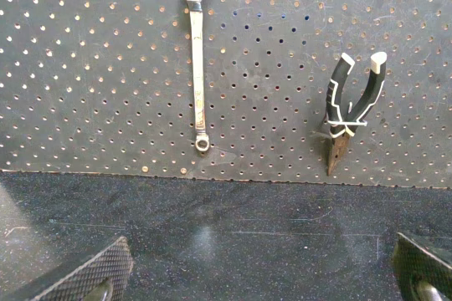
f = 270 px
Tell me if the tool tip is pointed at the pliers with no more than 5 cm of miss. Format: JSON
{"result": false}

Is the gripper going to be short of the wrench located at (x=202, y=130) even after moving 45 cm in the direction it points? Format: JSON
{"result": false}

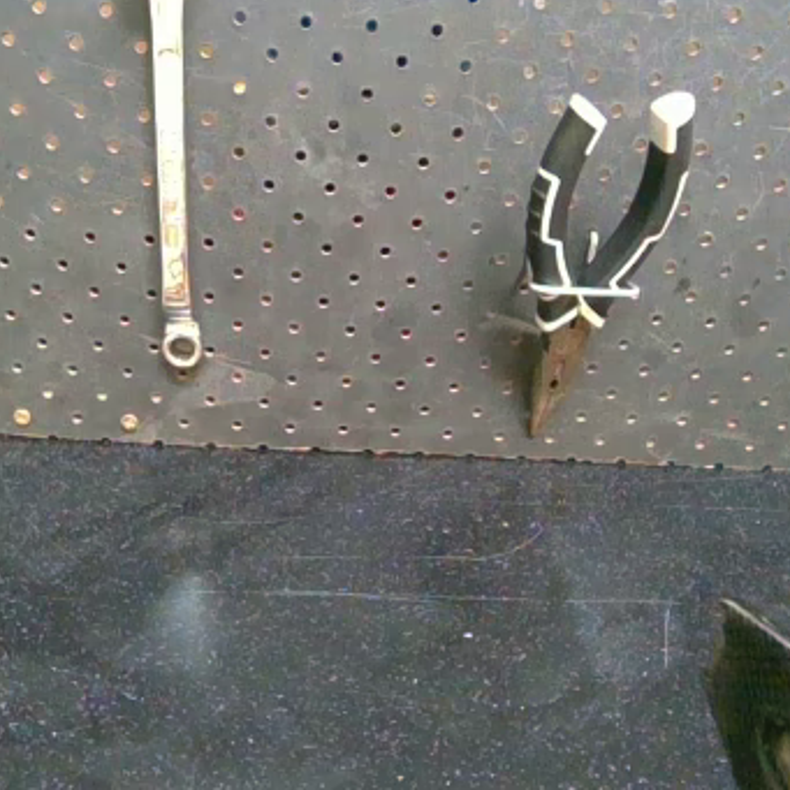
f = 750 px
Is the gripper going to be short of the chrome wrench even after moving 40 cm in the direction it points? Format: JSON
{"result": false}

